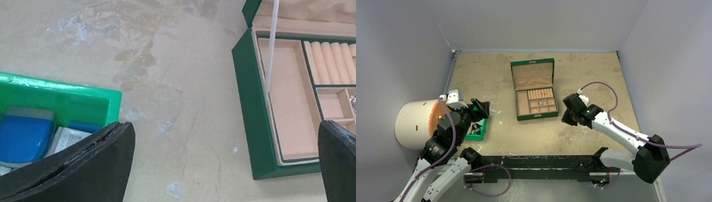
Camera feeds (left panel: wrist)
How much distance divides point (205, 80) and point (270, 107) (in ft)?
0.32

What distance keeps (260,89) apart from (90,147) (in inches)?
12.45

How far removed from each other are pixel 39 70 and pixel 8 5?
8.7cm

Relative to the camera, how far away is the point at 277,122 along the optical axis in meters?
0.41

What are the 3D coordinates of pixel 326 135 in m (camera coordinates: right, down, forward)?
(0.054, 0.013, 0.129)

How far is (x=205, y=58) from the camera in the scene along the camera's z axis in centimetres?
47.2

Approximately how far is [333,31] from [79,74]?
320 millimetres

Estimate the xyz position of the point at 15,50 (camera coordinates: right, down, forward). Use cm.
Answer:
(-17.0, -5.5, 42.3)

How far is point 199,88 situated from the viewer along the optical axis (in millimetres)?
455

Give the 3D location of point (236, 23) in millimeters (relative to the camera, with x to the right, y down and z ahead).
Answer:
(82, -109, 505)

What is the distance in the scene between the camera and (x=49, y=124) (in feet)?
1.21

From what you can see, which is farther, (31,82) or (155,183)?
(155,183)

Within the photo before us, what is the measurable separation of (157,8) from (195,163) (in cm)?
20.4

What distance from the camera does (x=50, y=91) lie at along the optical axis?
1.111ft

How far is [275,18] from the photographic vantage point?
0.37 metres

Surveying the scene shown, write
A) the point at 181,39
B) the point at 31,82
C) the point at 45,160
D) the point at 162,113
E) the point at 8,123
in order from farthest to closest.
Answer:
the point at 181,39 → the point at 162,113 → the point at 8,123 → the point at 31,82 → the point at 45,160

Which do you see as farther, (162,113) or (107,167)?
(162,113)

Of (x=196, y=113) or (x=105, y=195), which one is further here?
(x=196, y=113)

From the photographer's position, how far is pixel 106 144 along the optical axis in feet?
0.41

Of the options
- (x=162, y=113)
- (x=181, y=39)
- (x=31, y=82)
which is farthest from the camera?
(x=181, y=39)

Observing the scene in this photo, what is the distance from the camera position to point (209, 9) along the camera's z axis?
1.649 ft

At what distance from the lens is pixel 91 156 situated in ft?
0.37

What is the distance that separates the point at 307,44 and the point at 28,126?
323 mm
